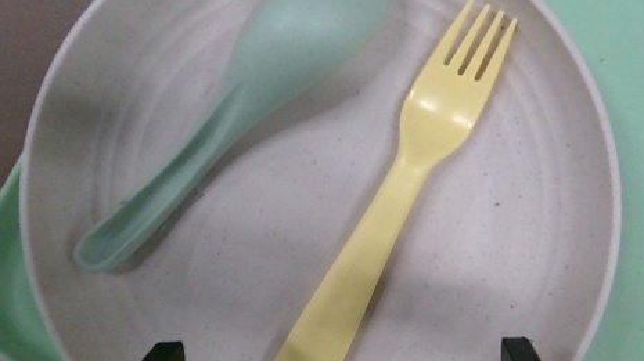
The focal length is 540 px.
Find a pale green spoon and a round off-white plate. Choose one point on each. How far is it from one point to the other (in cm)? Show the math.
Pale green spoon: at (326, 8), depth ≈ 17.4 cm
Round off-white plate: at (507, 246), depth ≈ 19.4 cm
Gap in the image plane ≈ 10.3 cm
Depth gap = 19.4 - 17.4 = 2.0 cm
Distance = sqrt(gap in the image plane^2 + depth gap^2) = sqrt(10.3^2 + 2.0^2) = 10.5 cm
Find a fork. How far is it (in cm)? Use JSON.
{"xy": [452, 87], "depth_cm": 19.0}
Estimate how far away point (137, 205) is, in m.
0.20
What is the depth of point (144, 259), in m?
0.21
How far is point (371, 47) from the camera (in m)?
0.20
